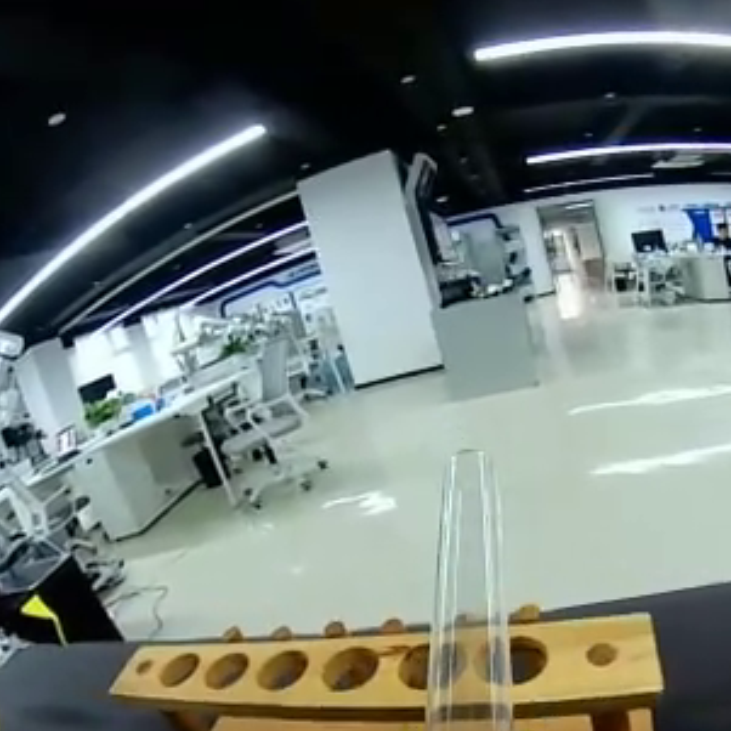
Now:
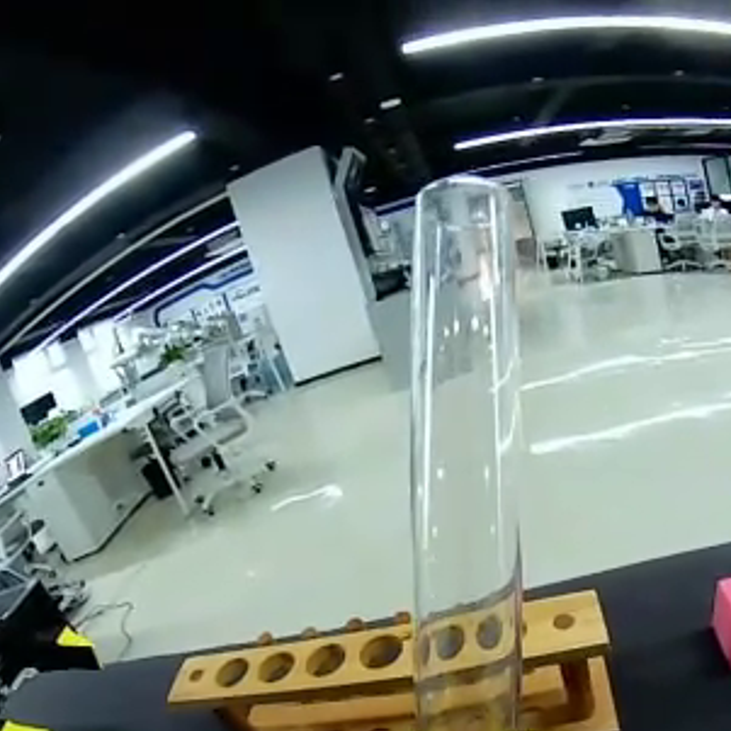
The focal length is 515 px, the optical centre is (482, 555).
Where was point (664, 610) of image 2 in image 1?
[729, 647]
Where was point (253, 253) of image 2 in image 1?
[321, 254]
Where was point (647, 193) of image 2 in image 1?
[717, 219]
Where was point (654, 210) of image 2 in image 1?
[723, 237]
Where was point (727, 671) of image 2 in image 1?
out of view
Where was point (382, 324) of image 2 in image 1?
[445, 333]
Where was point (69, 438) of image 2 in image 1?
[122, 419]
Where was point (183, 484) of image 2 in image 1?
[233, 475]
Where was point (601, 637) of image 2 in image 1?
[650, 681]
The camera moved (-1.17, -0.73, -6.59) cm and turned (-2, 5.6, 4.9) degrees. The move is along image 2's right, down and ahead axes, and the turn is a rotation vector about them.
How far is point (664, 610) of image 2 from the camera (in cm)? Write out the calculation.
In image 1: (729, 647)
Lens distortion: too large to triangulate
Estimated depth ≈ 32.9 cm
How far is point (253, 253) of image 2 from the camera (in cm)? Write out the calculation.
In image 1: (321, 254)
Lens distortion: too large to triangulate
Estimated depth ≈ 391.6 cm
